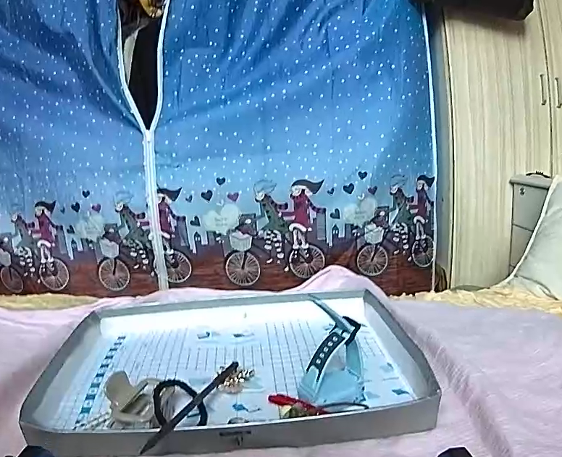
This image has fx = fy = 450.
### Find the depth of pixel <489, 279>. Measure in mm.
1281 mm

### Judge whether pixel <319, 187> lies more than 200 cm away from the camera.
no

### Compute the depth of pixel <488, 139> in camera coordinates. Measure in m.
1.216 m

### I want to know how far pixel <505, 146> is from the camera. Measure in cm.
121.7 cm

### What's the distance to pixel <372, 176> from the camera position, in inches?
45.9 in

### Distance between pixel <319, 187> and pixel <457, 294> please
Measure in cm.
50.8 cm

